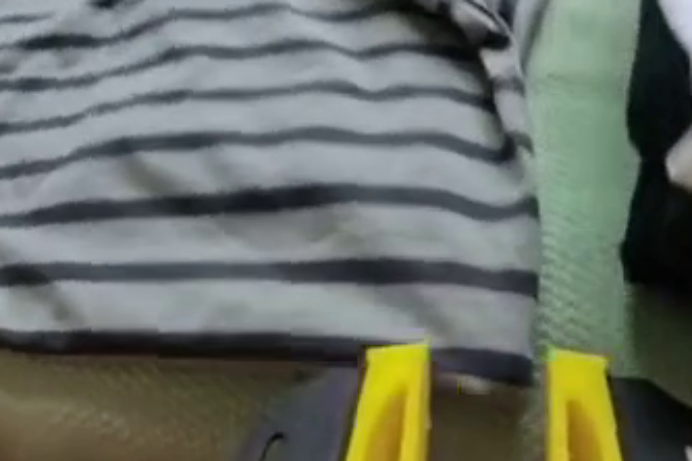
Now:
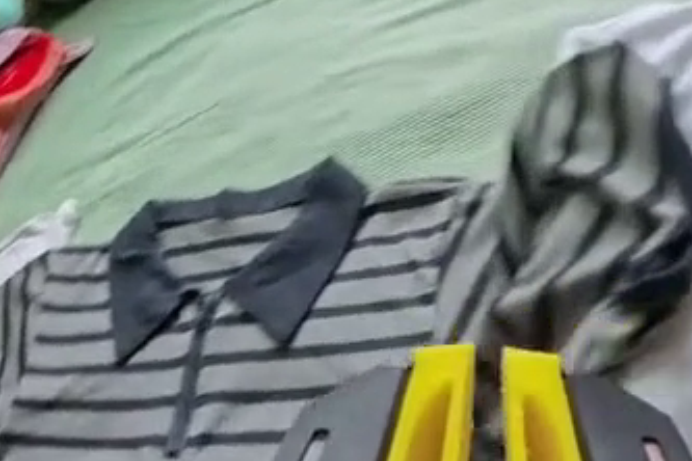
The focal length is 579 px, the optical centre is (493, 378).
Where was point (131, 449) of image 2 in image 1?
[23, 132]
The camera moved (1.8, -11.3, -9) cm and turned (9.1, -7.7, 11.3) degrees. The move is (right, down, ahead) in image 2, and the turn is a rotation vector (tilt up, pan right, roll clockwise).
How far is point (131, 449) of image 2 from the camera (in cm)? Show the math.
Match in image 1: (23, 132)
Lens distortion: too large to triangulate
Depth ≈ 43.8 cm
